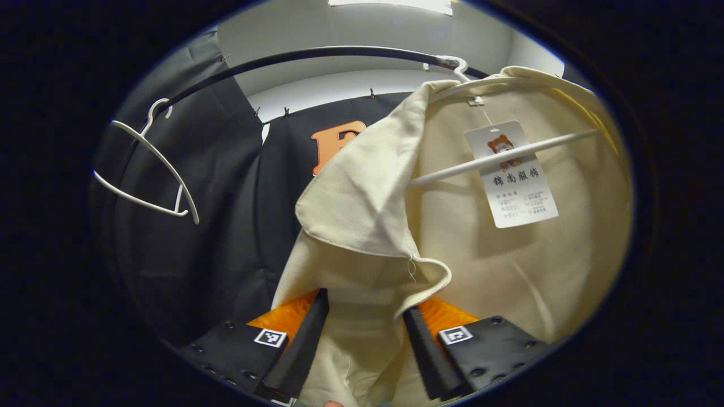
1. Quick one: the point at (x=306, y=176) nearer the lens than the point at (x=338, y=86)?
yes
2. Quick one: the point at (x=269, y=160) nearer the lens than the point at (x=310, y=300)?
no
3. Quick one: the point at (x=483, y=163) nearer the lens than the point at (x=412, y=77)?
yes
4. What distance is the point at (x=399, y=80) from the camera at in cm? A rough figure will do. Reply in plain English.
Close to 141 cm.
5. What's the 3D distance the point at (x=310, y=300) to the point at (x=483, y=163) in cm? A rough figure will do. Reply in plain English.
Roughly 17 cm.
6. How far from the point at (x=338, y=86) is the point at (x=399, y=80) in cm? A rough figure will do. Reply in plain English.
Somewhere around 63 cm.
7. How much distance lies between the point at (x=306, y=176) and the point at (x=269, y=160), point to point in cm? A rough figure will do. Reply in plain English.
The distance is about 31 cm.
